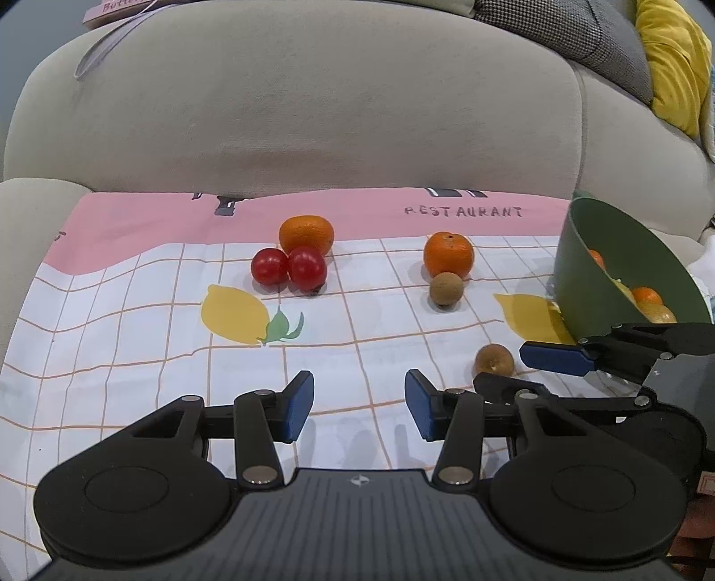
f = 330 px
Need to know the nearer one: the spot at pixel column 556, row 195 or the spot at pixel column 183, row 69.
The spot at pixel column 183, row 69 is closest.

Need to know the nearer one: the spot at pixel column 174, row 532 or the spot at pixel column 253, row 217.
The spot at pixel column 174, row 532 is closest.

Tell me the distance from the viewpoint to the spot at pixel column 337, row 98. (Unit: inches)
The depth is 13.8 in.

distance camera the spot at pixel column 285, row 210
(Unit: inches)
Close to 13.1 in.

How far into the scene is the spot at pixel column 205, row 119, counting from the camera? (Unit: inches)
It's 12.9 in away.

